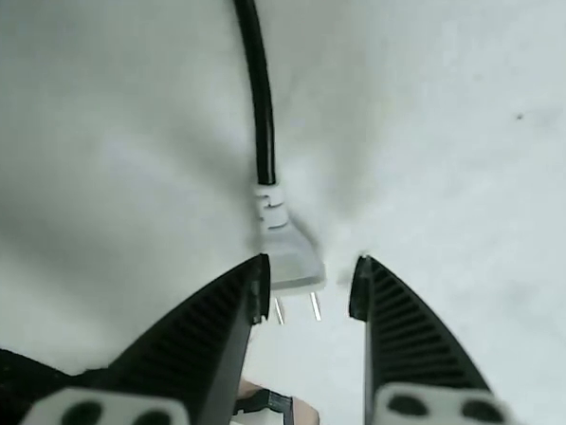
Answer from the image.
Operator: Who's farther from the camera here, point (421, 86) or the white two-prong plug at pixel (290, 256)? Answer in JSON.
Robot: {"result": "white two-prong plug at pixel (290, 256)"}
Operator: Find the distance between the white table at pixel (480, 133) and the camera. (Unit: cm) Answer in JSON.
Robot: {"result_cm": 10.7}
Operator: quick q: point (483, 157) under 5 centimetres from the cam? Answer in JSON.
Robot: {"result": false}
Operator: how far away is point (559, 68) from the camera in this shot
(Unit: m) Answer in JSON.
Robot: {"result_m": 0.096}
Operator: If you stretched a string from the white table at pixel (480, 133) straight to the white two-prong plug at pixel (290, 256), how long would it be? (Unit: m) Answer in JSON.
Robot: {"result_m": 0.064}
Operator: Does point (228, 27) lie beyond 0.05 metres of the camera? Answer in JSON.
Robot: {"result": true}
